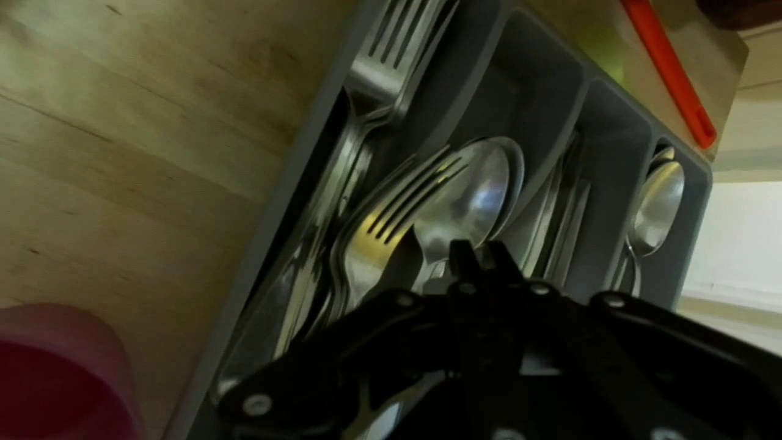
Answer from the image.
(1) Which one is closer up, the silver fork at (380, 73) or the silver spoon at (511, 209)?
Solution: the silver fork
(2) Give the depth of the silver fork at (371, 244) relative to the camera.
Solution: approximately 203 mm
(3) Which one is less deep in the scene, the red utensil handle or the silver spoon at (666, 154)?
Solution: the silver spoon
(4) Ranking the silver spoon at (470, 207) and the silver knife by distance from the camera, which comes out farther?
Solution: the silver knife
